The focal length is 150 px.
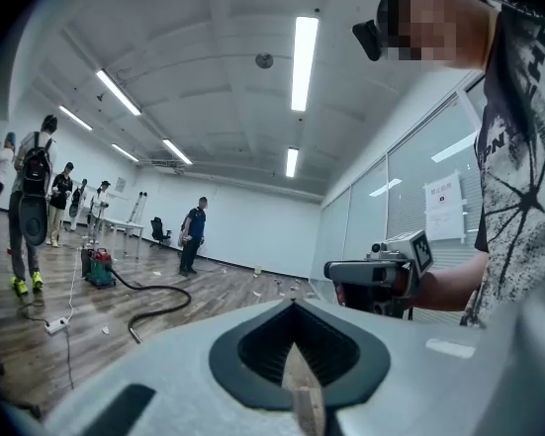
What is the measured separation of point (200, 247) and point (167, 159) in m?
3.263

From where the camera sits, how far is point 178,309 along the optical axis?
4.998 feet

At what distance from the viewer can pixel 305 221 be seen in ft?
15.614

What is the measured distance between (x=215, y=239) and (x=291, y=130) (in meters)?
3.907

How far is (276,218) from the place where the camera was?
4824 millimetres

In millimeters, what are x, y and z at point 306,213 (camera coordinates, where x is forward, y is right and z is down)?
(4819, 1099, -171)

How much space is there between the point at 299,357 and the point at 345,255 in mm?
1669

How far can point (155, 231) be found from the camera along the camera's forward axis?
4531 millimetres

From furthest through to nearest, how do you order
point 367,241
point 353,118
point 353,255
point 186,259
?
point 186,259, point 353,118, point 353,255, point 367,241

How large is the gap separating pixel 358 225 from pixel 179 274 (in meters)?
3.458

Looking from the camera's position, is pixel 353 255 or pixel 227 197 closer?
pixel 353 255

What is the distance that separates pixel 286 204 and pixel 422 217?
4.128 metres

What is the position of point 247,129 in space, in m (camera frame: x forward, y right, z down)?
(3.581, -0.663, -2.276)

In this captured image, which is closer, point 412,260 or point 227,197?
point 412,260

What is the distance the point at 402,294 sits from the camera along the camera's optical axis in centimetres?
14.6

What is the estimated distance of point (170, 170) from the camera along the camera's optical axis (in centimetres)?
489.6

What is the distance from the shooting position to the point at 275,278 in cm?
416.7

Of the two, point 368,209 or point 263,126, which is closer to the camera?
point 368,209

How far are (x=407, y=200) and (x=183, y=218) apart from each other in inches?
227.48

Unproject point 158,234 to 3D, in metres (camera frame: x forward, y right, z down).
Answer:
(4.571, -3.920, 0.508)

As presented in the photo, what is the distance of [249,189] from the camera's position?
198.72 inches

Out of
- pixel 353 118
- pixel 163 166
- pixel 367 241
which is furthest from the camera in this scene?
pixel 163 166

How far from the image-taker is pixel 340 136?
9.717 feet
